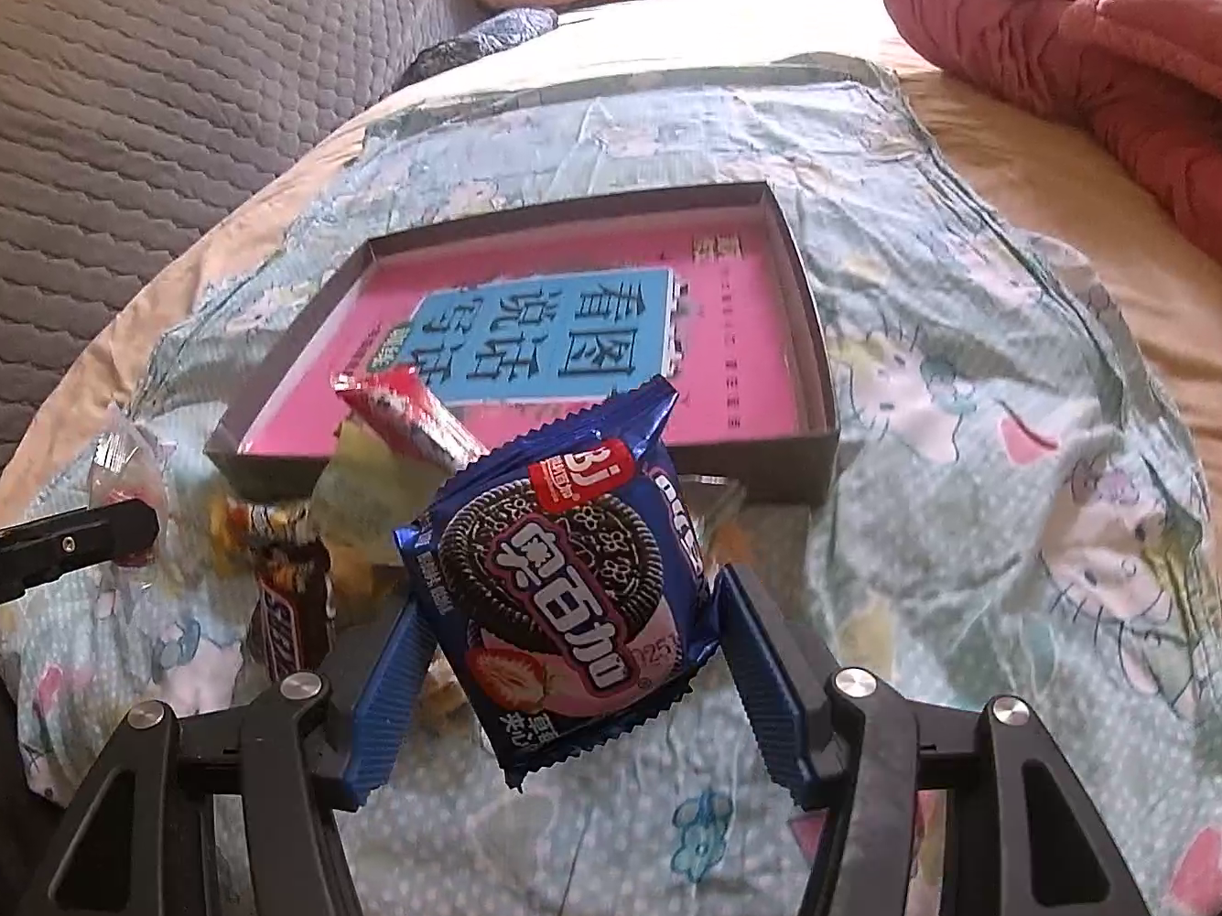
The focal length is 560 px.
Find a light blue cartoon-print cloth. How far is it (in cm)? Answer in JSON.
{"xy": [1016, 524], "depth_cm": 15.5}
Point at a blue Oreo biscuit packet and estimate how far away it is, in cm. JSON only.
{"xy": [553, 562], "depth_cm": 9.4}
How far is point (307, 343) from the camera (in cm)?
33.7
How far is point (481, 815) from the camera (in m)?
0.139
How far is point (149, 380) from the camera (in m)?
0.381
